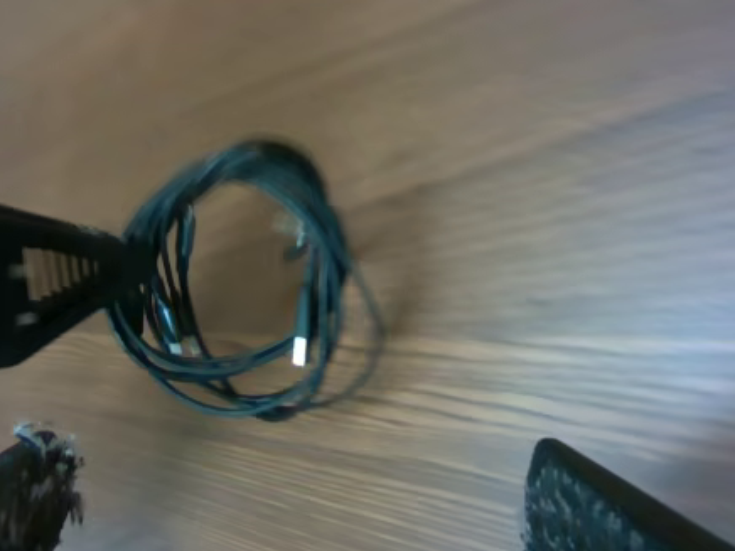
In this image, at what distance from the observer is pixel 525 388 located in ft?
0.99

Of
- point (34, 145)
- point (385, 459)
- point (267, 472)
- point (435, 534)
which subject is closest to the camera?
point (435, 534)

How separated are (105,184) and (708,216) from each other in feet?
1.71

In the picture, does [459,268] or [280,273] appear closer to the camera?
[459,268]

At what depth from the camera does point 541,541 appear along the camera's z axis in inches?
3.71

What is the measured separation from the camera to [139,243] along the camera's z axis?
0.25m

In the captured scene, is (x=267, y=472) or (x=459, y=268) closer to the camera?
(x=459, y=268)

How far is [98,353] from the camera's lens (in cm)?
50.5

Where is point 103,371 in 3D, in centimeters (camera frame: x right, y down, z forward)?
(-25.1, 9.2, 49.7)

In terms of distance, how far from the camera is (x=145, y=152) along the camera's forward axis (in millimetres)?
521

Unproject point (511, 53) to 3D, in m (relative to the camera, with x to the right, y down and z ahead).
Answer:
(0.086, -0.134, 0.337)

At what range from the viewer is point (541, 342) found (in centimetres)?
30.0

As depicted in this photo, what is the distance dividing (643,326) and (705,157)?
0.09m

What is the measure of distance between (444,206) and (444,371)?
0.327 ft

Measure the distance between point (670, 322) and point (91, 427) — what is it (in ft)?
1.55

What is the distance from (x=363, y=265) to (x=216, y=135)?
0.20 m

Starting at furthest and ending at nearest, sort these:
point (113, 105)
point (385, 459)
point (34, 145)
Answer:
point (34, 145)
point (113, 105)
point (385, 459)

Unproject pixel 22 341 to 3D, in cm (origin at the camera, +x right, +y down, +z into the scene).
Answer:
(-14.3, 2.8, 21.3)

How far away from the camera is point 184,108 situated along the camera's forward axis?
499 mm

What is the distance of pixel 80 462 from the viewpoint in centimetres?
49.2

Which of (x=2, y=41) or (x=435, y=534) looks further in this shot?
(x=2, y=41)

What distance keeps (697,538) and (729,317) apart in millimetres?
231

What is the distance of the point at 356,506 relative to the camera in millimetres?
339
